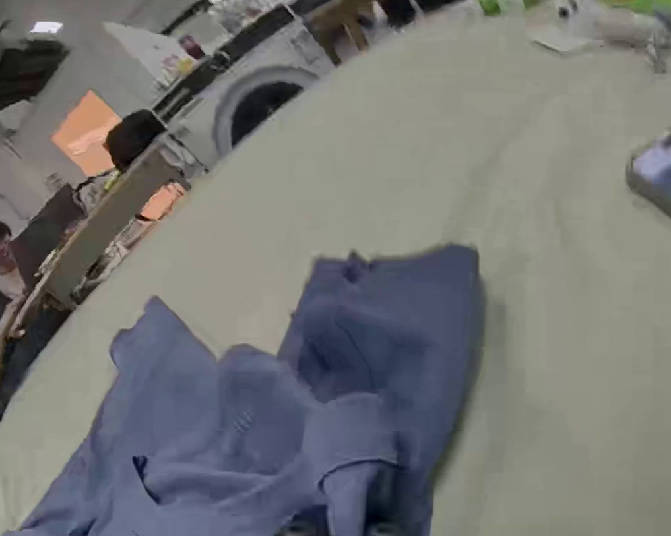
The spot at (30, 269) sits 111.0 cm from the camera.
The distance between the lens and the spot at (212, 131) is 124.9 cm.
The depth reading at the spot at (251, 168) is 60.1 cm.
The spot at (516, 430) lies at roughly 10.5 cm from the camera.
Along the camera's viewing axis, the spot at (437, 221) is 20.3 cm out.
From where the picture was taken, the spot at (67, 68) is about 443.8 cm away.
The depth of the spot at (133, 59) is 479.7 cm.
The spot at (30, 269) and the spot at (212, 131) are 84.2 cm apart.
